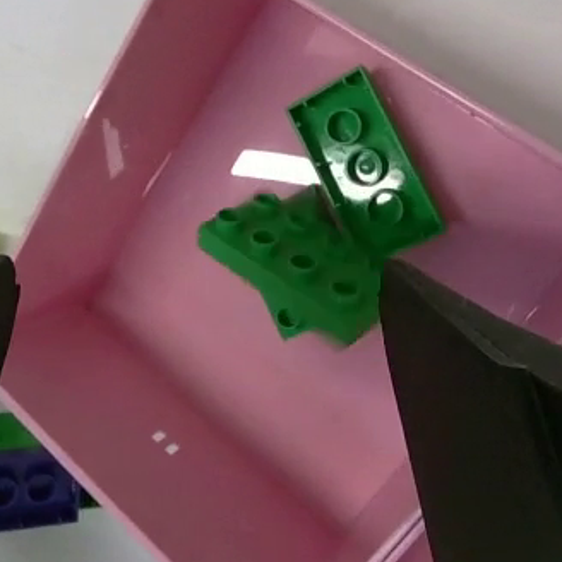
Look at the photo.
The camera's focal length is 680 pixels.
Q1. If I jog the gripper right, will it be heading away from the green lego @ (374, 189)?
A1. No

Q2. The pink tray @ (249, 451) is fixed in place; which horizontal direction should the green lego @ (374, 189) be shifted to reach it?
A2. Left

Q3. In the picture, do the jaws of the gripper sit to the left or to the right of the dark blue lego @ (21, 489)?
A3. Right

